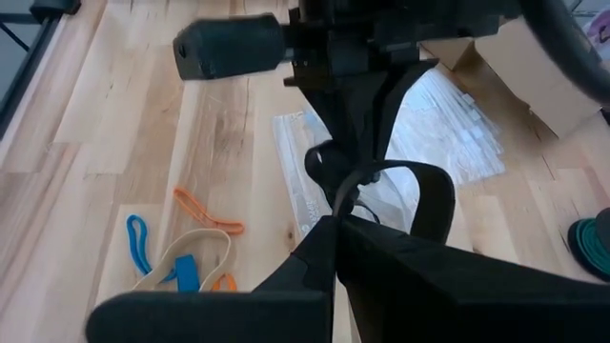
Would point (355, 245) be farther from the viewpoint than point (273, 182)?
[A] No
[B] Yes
[A]
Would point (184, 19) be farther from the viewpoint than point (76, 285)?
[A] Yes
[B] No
[A]
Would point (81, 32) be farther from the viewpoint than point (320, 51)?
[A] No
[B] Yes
[B]
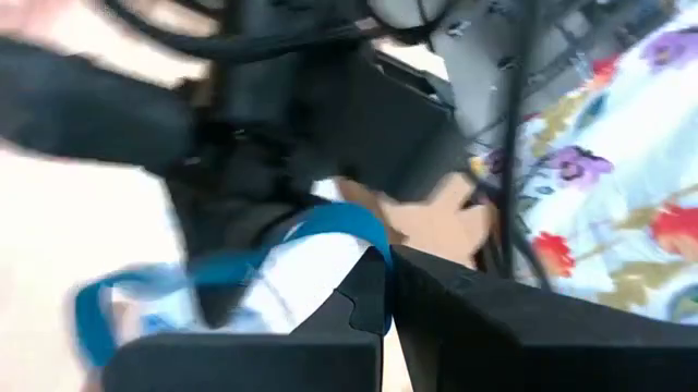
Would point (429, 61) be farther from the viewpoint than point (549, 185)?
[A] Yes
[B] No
[B]
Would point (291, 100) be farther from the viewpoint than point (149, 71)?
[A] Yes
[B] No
[B]
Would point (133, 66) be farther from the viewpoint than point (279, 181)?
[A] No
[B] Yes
[B]
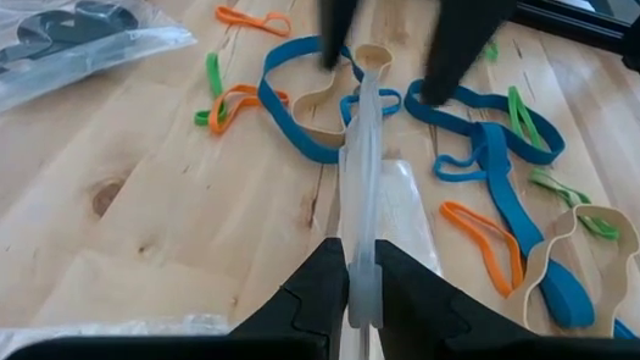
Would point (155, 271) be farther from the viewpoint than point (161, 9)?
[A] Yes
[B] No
[B]
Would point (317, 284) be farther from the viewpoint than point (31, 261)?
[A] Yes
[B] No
[B]
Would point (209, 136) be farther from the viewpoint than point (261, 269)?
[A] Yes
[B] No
[A]
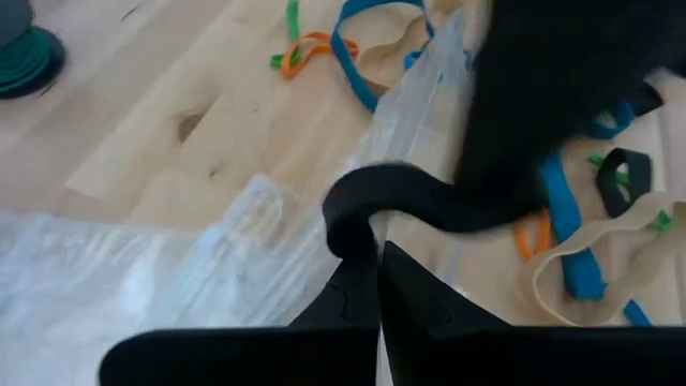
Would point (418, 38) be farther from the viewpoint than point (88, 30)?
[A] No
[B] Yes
[B]
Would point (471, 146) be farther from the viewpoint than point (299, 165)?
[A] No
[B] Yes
[A]
